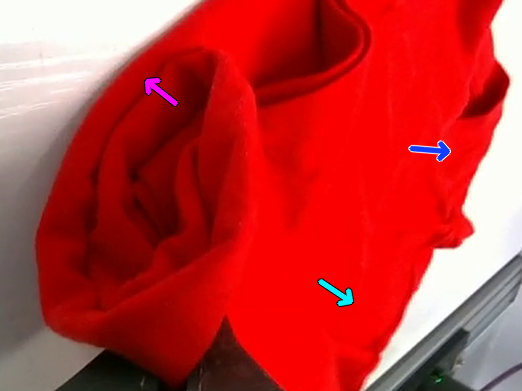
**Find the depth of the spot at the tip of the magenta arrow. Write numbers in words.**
thirteen centimetres

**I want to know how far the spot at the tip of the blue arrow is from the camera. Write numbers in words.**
twenty-nine centimetres

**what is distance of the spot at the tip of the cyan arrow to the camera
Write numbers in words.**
twenty-five centimetres

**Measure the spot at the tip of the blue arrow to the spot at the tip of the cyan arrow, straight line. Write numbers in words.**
ten centimetres

